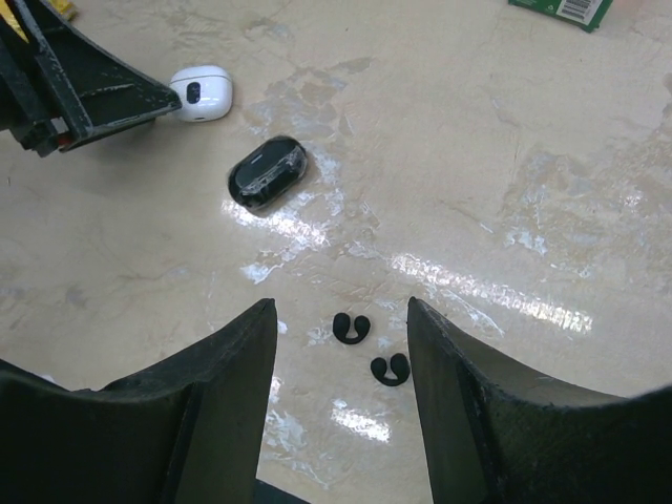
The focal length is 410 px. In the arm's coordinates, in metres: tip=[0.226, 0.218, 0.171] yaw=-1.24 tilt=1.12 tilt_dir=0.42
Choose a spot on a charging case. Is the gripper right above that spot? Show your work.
Charging case: pixel (204, 88)
Spot straight below the gripper: (381, 333)
Error right in the picture ≈ -0.136 m
Error up in the picture ≈ 0.194 m
Picture right, in the arm's axes = (cos(yaw), sin(yaw)) = (cos(-1.24), sin(-1.24)) = (0.325, -0.946)
Picture up, in the arm's axes = (-sin(yaw), cos(yaw)) = (0.946, 0.325)
Move = error right × picture right + error up × picture up = -0.136 × (0.325, -0.946) + 0.194 × (0.946, 0.325) = (0.139, 0.192) m
Goal = tip + move = (0.226, 0.218) + (0.139, 0.192) = (0.365, 0.410) m
Length of the move = √(0.139² + 0.192²) = 0.237 m
Lined up (within 0.02 m)? 0.237 ≥ 0.02, so no
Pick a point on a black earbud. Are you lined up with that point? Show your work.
Black earbud: pixel (341, 320)
Spot straight below the gripper: (381, 333)
Error right in the picture ≈ -0.028 m
Error up in the picture ≈ 0.008 m
Picture right, in the arm's axes = (cos(yaw), sin(yaw)) = (cos(-1.24), sin(-1.24)) = (0.325, -0.946)
Picture up, in the arm's axes = (-sin(yaw), cos(yaw)) = (0.946, 0.325)
Move = error right × picture right + error up × picture up = -0.028 × (0.325, -0.946) + 0.008 × (0.946, 0.325) = (-0.002, 0.029) m
Goal = tip + move = (0.226, 0.218) + (-0.002, 0.029) = (0.224, 0.247) m
Length of the move = √((-0.002)² + 0.029²) = 0.029 m
Lined up (within 0.02 m)? 0.029 ≥ 0.02, so no
